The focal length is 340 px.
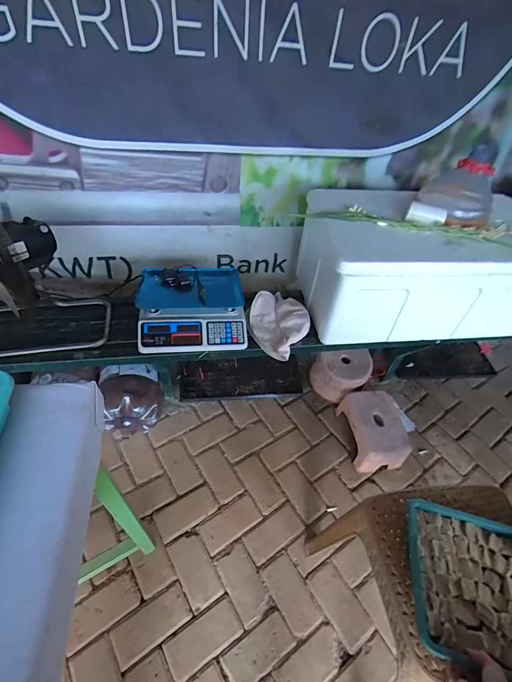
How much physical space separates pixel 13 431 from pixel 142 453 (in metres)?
0.894

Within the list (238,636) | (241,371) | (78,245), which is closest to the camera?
(238,636)

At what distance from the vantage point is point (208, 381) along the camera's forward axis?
141.9cm

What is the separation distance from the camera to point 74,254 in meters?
1.257

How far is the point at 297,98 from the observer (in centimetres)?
107.1

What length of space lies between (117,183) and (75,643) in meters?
1.384

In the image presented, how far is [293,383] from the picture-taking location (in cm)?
145.8

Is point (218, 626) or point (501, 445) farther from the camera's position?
point (501, 445)

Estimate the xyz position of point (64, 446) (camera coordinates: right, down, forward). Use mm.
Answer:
(-234, 128, 409)

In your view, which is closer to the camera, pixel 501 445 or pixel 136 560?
pixel 136 560

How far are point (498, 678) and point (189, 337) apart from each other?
2.989ft

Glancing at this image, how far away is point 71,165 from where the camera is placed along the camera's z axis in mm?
1121

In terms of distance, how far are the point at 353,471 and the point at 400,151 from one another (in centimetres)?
117.7

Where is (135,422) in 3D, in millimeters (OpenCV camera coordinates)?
(-430, 289, 1195)

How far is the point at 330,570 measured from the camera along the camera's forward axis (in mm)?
1034

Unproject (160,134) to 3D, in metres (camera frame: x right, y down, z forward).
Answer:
(-0.312, -0.673, 1.094)

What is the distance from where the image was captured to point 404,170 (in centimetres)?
125.8

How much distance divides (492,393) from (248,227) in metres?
1.282

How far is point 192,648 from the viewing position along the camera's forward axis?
35.25 inches

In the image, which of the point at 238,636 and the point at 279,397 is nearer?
the point at 238,636

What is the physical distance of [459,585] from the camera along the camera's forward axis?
63.6cm

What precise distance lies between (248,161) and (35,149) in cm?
69.3

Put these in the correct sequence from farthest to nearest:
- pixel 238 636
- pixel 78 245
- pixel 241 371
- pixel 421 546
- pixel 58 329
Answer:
pixel 241 371
pixel 78 245
pixel 58 329
pixel 238 636
pixel 421 546
